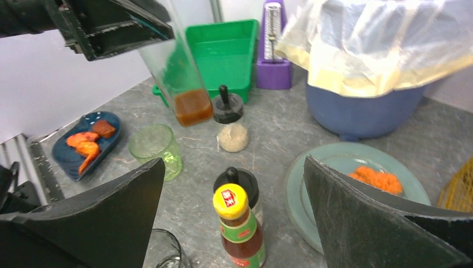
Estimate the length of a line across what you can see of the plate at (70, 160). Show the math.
Actual span ≈ 16.8 cm
Edges: (62, 169), (115, 115)
Span in pixels = sqrt((115 - 62)^2 + (169 - 115)^2) = 76 px
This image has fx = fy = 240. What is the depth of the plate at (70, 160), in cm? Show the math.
Distance from the camera = focal length * actual span / span in pixels = 240 * 16.8 / 76 = 53.1 cm
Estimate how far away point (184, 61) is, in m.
0.328
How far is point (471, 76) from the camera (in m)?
0.465
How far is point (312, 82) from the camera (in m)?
0.346
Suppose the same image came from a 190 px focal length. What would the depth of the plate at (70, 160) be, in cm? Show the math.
Distance from the camera = focal length * actual span / span in pixels = 190 * 16.8 / 76 = 42.0 cm
